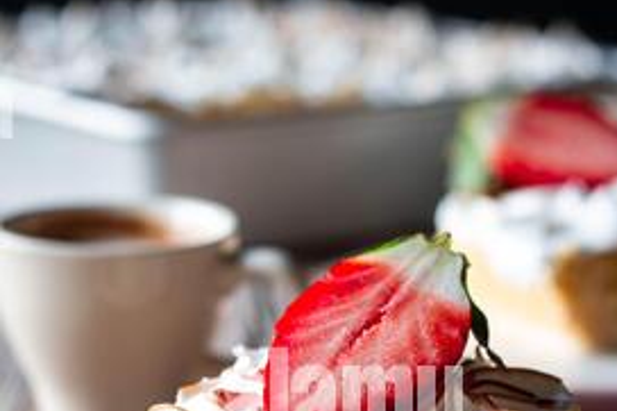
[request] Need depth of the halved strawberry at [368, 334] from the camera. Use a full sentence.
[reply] Relative to the camera, the halved strawberry at [368, 334] sits at a depth of 45.8 cm.
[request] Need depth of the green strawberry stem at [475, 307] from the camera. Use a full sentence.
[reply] Relative to the camera, the green strawberry stem at [475, 307] sits at a depth of 46.1 cm.
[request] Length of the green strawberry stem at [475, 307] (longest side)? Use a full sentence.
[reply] The object referred to as the green strawberry stem at [475, 307] is roughly 2.6 cm long.
